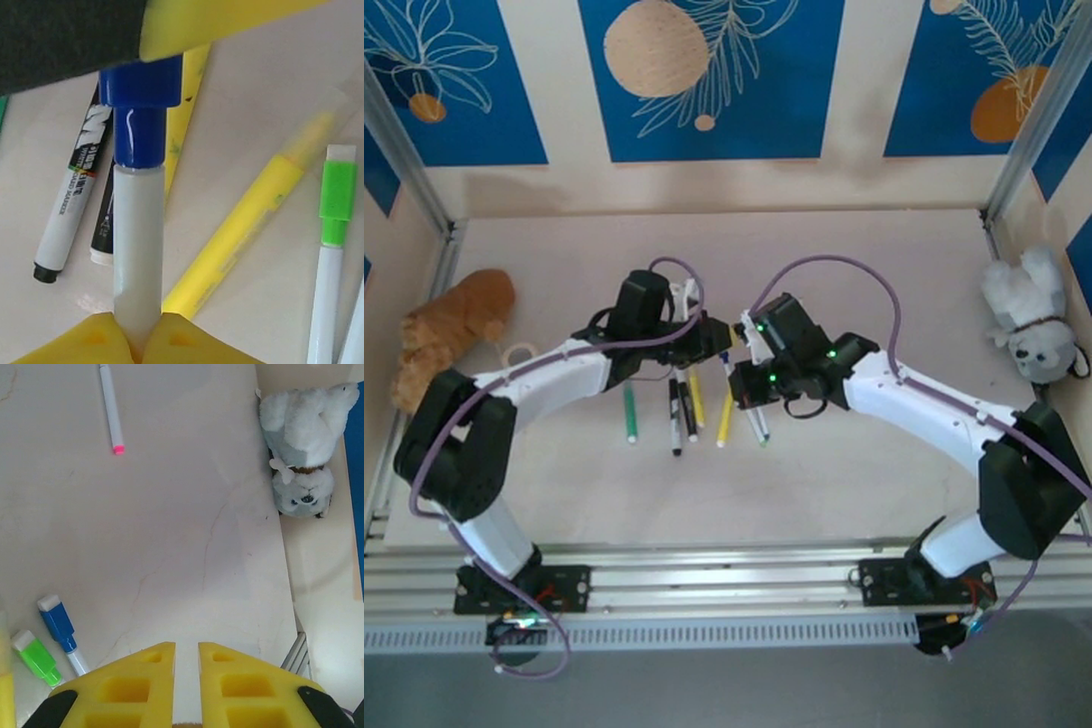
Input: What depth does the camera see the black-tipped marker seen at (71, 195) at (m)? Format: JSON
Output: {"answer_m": 0.226}
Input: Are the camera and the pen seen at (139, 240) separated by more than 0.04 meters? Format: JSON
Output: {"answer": true}
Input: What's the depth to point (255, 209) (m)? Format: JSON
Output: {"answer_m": 0.198}
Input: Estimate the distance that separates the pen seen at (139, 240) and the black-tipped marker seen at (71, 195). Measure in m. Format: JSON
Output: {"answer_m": 0.155}
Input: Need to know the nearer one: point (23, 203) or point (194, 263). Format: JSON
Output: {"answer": "point (194, 263)"}
